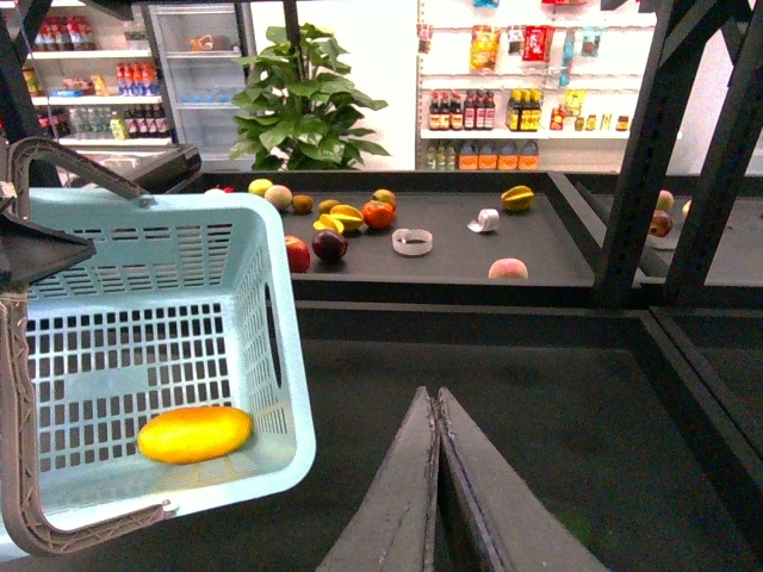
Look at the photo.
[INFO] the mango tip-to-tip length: 125 millimeters
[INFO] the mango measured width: 62 millimeters
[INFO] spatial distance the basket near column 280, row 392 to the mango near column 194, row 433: 138 millimeters
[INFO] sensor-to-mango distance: 523 millimeters
